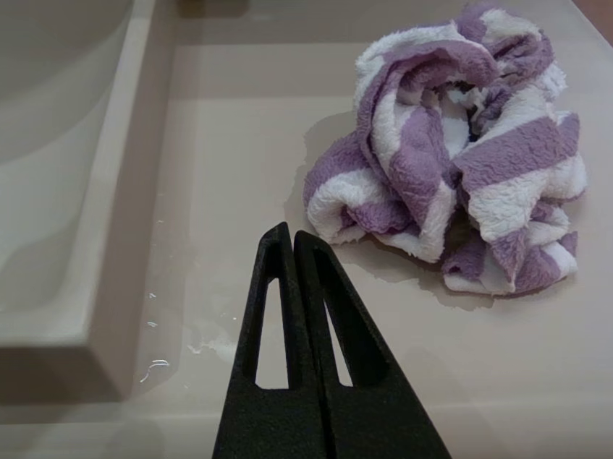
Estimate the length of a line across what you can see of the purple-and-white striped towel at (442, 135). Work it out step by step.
Actual size ≈ 13.5 cm
Edges: (354, 101), (583, 190)
Apparent size = √((583 - 354)² + (190 - 101)²) = 246 px
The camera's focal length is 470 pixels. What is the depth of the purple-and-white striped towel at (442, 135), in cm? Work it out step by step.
Depth = focal length · actual size / apparent size = 470 · 13.5 / 246 = 25.8 cm
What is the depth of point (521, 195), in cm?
21.3
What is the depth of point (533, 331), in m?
0.230
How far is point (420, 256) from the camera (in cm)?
24.2
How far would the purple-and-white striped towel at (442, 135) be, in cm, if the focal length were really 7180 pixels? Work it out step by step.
Depth = focal length · actual size / apparent size = 7180 · 13.5 / 246 = 394.0 cm
